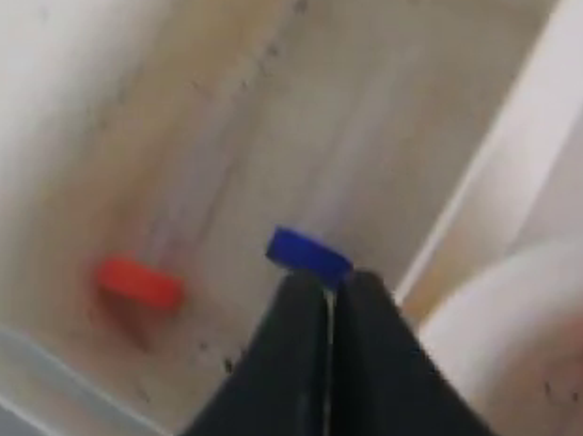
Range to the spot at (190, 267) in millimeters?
404 millimeters
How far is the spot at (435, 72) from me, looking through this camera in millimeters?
391 millimeters
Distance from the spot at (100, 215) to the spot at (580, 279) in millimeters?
228 millimeters
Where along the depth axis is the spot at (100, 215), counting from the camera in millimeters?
405 millimeters
